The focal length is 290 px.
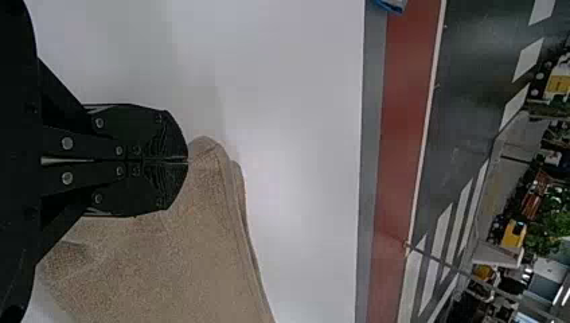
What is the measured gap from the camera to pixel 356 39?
396mm

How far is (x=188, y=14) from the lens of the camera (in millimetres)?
236

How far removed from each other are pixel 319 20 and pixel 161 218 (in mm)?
274

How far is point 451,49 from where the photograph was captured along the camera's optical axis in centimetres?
274.6

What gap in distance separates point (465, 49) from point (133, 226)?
11.940 feet

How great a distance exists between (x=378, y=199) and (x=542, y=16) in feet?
18.365

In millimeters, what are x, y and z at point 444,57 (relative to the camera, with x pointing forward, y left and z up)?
(2681, -1477, 957)

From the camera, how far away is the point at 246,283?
358 millimetres

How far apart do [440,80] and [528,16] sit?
3.392m

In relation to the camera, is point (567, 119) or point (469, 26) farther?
point (567, 119)

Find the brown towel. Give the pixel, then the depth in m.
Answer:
[209,268], 0.310 m

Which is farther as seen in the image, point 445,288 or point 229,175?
point 445,288

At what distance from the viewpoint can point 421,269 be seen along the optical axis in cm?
425.3

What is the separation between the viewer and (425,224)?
3.767 m

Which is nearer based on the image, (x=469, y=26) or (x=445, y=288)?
(x=469, y=26)

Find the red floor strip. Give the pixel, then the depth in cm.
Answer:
(403,135), 253.8 cm

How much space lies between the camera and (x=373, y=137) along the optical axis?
84.86 inches

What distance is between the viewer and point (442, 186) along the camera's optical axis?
12.598 feet

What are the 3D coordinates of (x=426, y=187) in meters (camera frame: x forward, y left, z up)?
(3.380, -1.651, -0.319)
